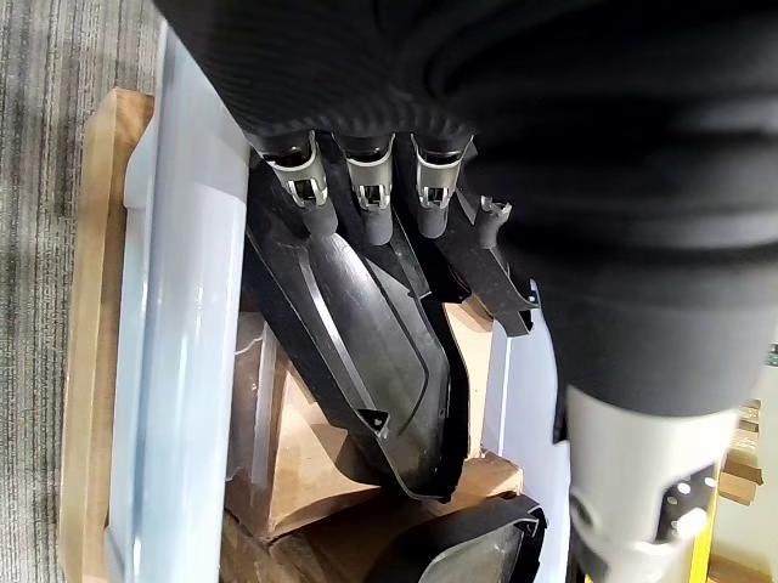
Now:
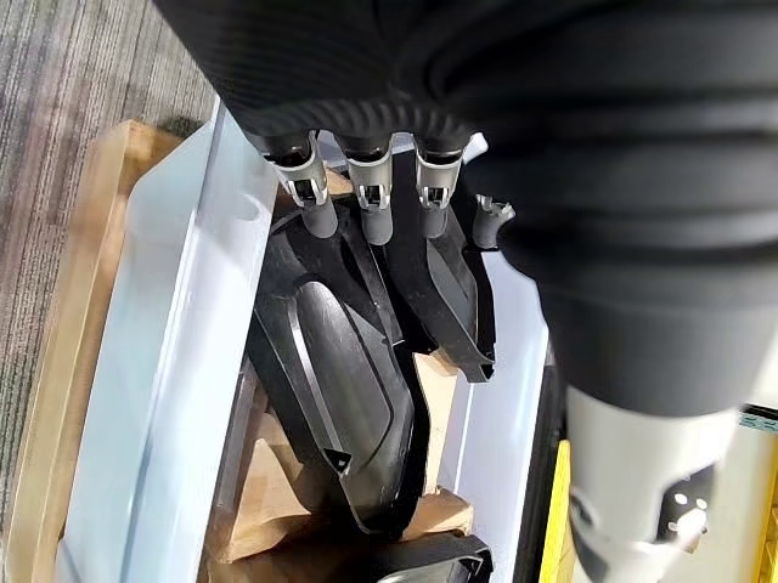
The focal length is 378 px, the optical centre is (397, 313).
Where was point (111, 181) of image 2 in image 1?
[106, 157]
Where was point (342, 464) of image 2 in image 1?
[378, 423]
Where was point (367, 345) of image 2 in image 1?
[392, 300]
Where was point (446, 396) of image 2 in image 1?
[483, 355]
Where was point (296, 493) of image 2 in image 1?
[334, 462]
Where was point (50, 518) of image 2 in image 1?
[93, 507]
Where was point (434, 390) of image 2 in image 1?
[469, 348]
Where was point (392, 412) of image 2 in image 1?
[426, 371]
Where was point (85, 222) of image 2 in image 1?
[89, 206]
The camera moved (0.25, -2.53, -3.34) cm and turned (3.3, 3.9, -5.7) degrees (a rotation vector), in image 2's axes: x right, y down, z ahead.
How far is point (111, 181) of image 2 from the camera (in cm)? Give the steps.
Same point in image 1: (106, 157)
Lens distortion: small
With the camera's turn undone = (106, 157) rotated by (-3.3, -3.9, 5.7) degrees = (88, 144)
Disparity in y = 144 - 181 = -37 px
Pixels from centre = 144 - 313 = -169 px
Depth = (focal length * move down - pixels from centre * move ahead) / disparity = (378 * (-2.53) - (-169) * (-3.34)) / (-37) = (-956.34 - 564.46) / (-37) = -1520.8 / (-37) = 41.1 cm
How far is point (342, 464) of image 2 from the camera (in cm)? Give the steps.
Same point in image 1: (378, 423)
Lens distortion: small
With the camera's turn undone = (378, 423) rotated by (-3.3, -3.9, 5.7) degrees = (339, 444)
Disparity in y = 444 - 464 = -20 px
Pixels from centre = 444 - 313 = 131 px
Depth = (focal length * move down - pixels from centre * move ahead) / disparity = (378 * (-2.53) - 131 * (-3.34)) / (-20) = (-956.34 - (-437.54)) / (-20) = -518.8 / (-20) = 25.9 cm
